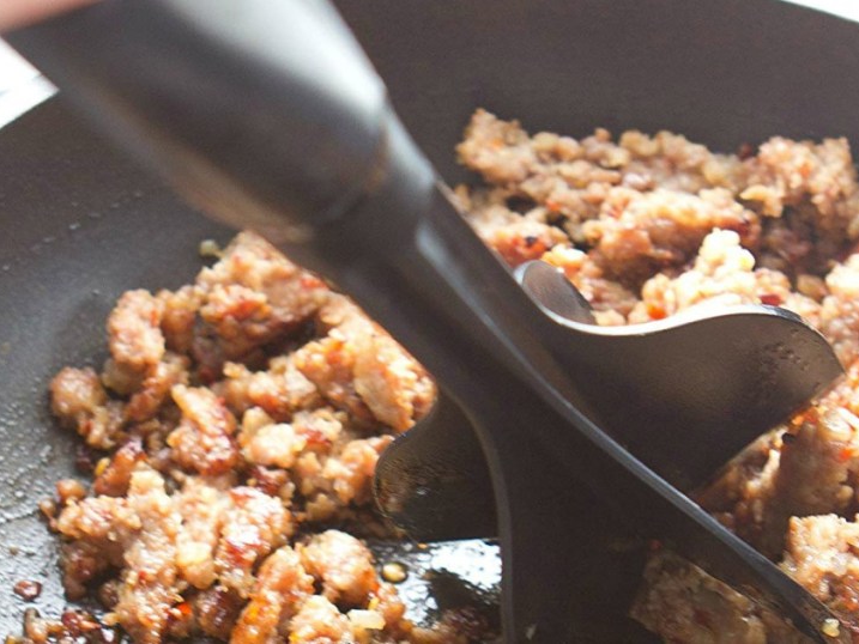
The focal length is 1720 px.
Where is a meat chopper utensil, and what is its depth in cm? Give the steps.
Location: (628, 398)
Endpoints: (374, 483), (823, 339)
Span in the image = √((823 - 374)² + (483 - 339)²) = 472 px
Real span ≈ 8.5 cm
Distance from the camera = focal length · real span / span in the image = 1720 · 8.5 / 472 = 31.0 cm
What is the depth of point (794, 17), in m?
0.351
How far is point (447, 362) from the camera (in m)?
0.271
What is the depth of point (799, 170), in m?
0.351
